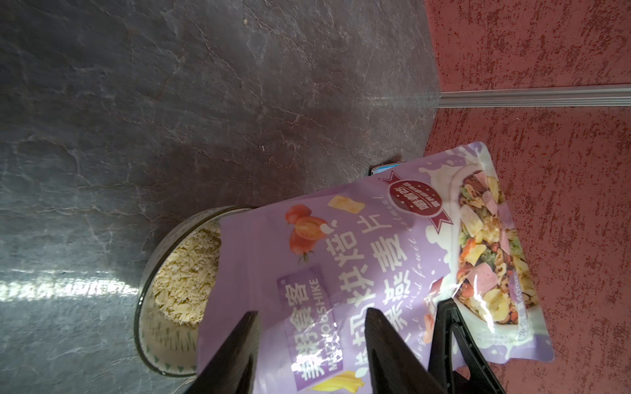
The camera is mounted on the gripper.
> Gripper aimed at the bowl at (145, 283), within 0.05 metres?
No
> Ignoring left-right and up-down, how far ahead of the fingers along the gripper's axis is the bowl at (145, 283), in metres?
0.024 metres from the fingertips.
